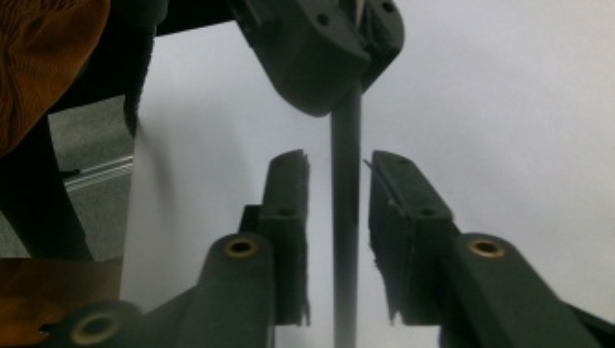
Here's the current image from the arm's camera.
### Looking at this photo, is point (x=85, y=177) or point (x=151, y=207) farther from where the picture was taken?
point (x=85, y=177)

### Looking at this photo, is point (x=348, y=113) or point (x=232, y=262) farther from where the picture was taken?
point (x=348, y=113)

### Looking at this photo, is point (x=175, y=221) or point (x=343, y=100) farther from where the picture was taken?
point (x=175, y=221)

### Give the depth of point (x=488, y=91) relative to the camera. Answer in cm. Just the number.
30.6

